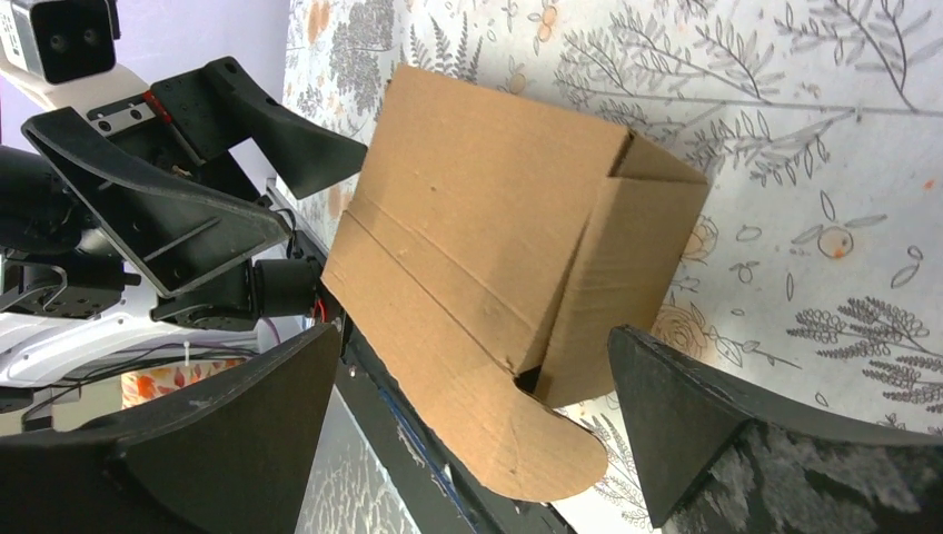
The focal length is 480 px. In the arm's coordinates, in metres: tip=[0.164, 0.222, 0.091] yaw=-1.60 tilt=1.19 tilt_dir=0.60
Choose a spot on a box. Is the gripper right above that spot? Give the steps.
Box: pixel (518, 217)
Spot straight below the gripper: (540, 324)
Gap right in the picture ≈ -0.016 m
Gap up in the picture ≈ 0.039 m
Picture right, in the arm's axes = (cos(yaw), sin(yaw)) = (cos(-1.60), sin(-1.60)) = (-0.029, -1.000)
Picture up, in the arm's axes = (-sin(yaw), cos(yaw)) = (1.000, -0.029)
Move = gap right × picture right + gap up × picture up = -0.016 × (-0.029, -1.000) + 0.039 × (1.000, -0.029) = (0.039, 0.015) m
New position = tip + move = (0.164, 0.222) + (0.039, 0.015) = (0.203, 0.237) m
Distance to move = √(0.039² + 0.015²) = 0.042 m
Lined up (within 0.02 m)? 0.042 ≥ 0.02, so no
